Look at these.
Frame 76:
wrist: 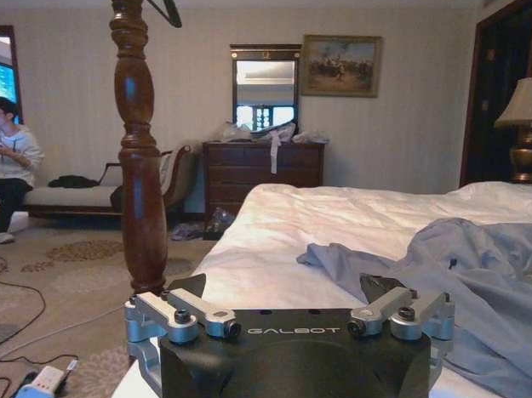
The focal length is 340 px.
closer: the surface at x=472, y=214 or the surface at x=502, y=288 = surface at x=502, y=288
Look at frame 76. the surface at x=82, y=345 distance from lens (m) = 1.41
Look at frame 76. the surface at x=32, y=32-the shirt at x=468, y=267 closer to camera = shirt at x=468, y=267
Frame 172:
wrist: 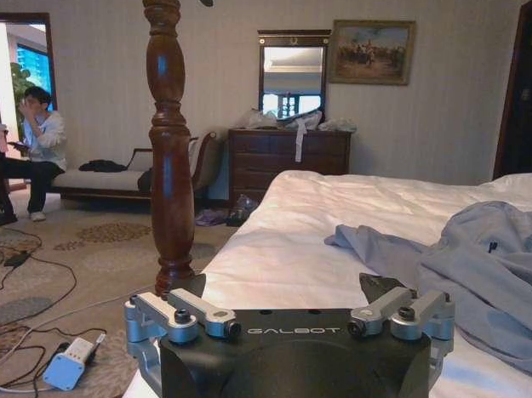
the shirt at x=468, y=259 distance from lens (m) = 0.40
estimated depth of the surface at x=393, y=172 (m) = 3.62
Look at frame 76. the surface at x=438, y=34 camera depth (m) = 3.50
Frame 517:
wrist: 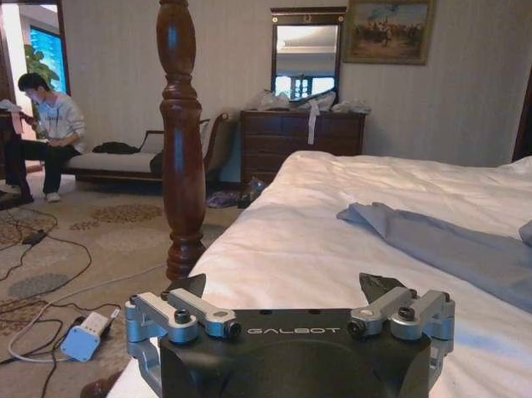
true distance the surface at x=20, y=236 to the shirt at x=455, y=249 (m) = 2.59
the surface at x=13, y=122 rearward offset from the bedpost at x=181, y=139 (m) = 2.10
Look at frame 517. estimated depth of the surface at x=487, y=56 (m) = 3.26
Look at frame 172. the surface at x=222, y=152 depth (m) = 3.58
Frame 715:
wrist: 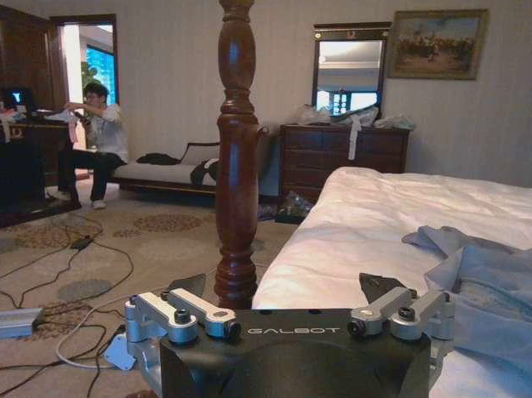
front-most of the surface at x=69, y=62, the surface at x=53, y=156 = surface at x=53, y=156
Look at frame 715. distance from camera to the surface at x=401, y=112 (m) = 3.40
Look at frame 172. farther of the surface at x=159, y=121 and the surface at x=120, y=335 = surface at x=120, y=335
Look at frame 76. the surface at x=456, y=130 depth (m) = 3.62
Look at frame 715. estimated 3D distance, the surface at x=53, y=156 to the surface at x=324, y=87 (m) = 2.81
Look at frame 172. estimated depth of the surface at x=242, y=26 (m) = 3.52
